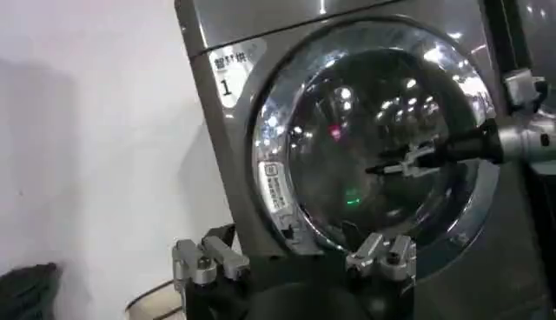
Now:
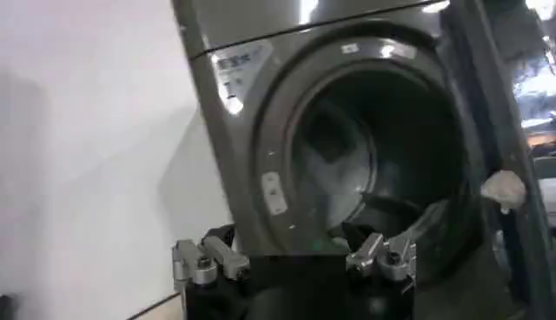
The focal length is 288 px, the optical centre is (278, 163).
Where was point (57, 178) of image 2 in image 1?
[89, 163]
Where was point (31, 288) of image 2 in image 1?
[71, 259]
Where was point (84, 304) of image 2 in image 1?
[115, 276]
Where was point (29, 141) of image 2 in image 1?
[64, 129]
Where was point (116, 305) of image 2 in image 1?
[142, 278]
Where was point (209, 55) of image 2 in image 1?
[208, 54]
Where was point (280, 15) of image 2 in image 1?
[274, 13]
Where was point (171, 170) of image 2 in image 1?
[189, 157]
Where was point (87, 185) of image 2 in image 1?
[114, 170]
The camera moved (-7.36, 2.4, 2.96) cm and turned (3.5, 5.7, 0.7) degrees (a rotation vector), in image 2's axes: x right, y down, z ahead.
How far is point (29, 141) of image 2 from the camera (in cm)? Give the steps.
In image 1: (64, 129)
Lens distortion: small
Without the rotation = (64, 129) rotated by (-3.5, -5.7, -0.7) degrees = (17, 148)
Disparity in x = 17 - 29 = -12 px
Pixels from centre = 17 - 278 = -261 px
Depth = (focal length · move right - pixels from centre · move ahead) / disparity = (288 · (-7.36) - (-261) · 2.96) / (-12) = (-2119.68 - (-772.56)) / (-12) = -1347.12 / (-12) = 112.3 cm
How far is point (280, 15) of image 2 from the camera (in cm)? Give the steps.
In image 1: (274, 13)
Lens distortion: small
Without the rotation = (274, 13) rotated by (-3.5, -5.7, -0.7) degrees = (244, 34)
Disparity in x = 244 - 280 = -36 px
Pixels from centre = 244 - 278 = -34 px
Depth = (focal length · move right - pixels from centre · move ahead) / disparity = (288 · (-7.36) - (-34) · 2.96) / (-36) = (-2119.68 - (-100.64)) / (-36) = -2019.04 / (-36) = 56.1 cm
